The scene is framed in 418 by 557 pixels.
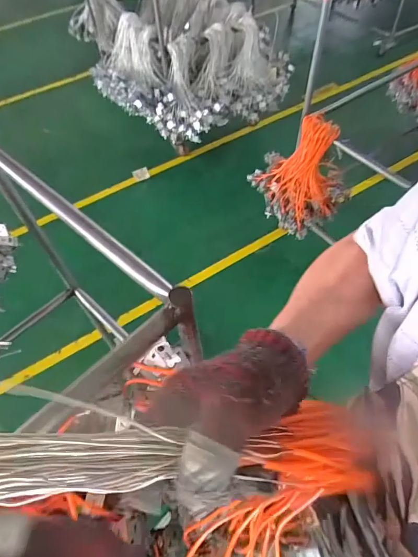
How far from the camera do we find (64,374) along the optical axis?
1.42m

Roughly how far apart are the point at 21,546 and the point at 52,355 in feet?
4.33

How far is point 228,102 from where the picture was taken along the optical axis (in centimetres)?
175.7

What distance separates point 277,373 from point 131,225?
1.71 metres

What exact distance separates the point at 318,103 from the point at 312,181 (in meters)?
1.48

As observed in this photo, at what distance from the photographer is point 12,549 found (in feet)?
0.75

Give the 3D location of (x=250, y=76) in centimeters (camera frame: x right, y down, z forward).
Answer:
(21.2, -103.3, 185.5)

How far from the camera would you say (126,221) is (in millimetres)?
1868

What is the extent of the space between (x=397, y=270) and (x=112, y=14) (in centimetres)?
258.5

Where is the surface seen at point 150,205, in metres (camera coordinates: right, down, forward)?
(-0.303, -0.378, 1.876)

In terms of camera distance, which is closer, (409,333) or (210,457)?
(210,457)

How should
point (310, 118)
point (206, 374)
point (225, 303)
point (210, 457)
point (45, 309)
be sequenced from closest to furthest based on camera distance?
point (210, 457), point (206, 374), point (45, 309), point (310, 118), point (225, 303)

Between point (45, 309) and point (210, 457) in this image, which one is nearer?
point (210, 457)

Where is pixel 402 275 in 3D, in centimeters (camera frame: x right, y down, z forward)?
(13.9, -0.2, 26.2)

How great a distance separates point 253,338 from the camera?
0.939ft

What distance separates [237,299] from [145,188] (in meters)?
0.78

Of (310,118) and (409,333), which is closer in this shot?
(409,333)

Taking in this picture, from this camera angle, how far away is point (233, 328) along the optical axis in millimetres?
1707

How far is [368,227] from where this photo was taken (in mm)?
365

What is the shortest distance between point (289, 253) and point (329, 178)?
0.41 m

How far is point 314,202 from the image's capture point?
1329 millimetres

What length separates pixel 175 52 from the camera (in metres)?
1.70

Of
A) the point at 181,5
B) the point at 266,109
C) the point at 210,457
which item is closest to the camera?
the point at 210,457
